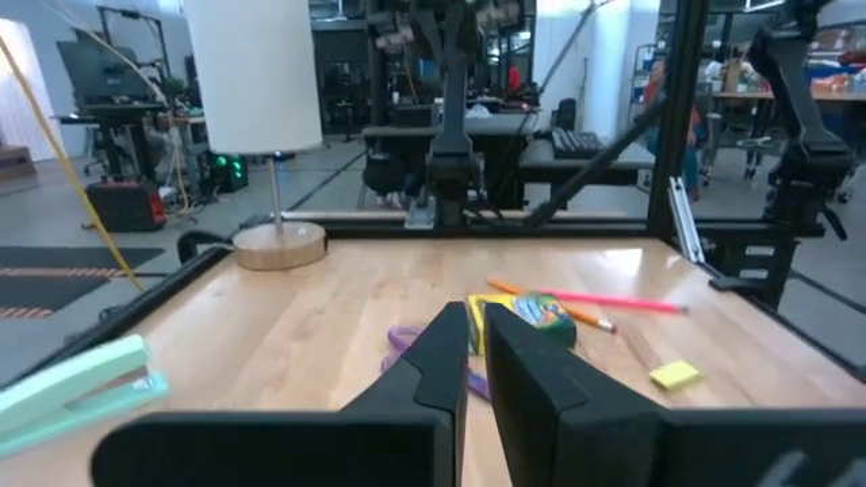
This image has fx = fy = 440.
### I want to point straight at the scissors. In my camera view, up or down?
down

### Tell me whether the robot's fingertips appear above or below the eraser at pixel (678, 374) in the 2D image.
above

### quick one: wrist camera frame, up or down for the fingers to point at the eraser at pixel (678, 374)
down

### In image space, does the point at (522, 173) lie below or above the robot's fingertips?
above

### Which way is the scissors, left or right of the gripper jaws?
left

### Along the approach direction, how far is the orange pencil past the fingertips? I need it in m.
0.329

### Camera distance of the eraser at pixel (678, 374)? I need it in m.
0.387

